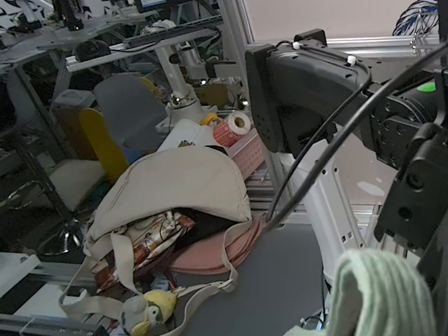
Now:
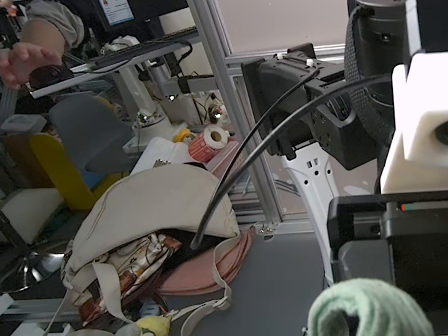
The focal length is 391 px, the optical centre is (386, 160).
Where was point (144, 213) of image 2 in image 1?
[161, 190]
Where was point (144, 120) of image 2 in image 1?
[177, 102]
